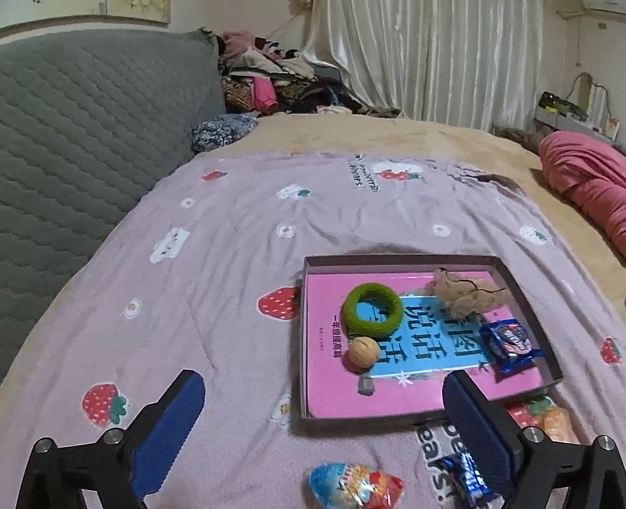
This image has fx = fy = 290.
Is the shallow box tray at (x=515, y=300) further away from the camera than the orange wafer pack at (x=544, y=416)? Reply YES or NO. YES
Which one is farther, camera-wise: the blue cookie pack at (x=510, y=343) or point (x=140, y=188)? Point (x=140, y=188), I'd say.
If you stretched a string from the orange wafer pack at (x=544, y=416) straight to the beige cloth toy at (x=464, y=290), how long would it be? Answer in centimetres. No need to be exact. I get 18 centimetres.
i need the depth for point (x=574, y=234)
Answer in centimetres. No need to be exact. 52 centimetres, roughly.
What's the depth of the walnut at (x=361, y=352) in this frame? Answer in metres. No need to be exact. Somewhere near 0.28 metres.
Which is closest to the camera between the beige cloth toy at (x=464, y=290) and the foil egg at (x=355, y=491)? Should be the foil egg.
